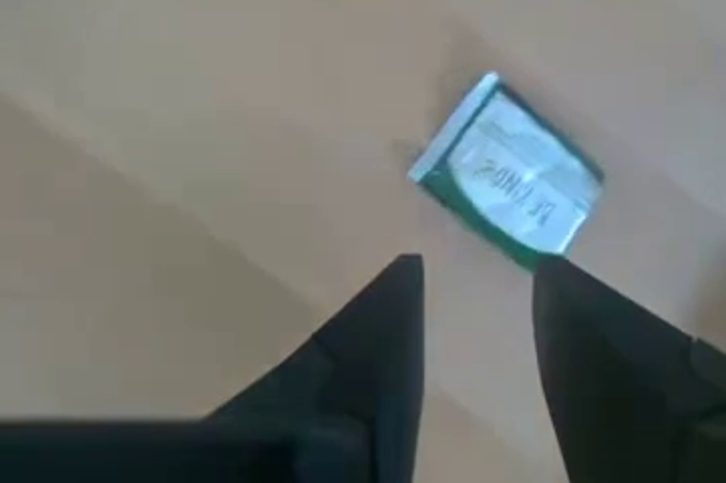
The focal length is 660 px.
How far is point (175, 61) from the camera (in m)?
0.182
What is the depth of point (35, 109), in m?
0.176
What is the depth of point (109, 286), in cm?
17.8
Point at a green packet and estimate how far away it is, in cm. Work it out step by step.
Pixel: (499, 168)
Edge pixels: (447, 121), (578, 228)
Size in the image = √((578 − 447)² + (228 − 121)²) = 169 px
True size ≈ 5.1 cm
Distance = focal length × true size / size in the image = 660 × 5.1 / 169 = 19.9 cm
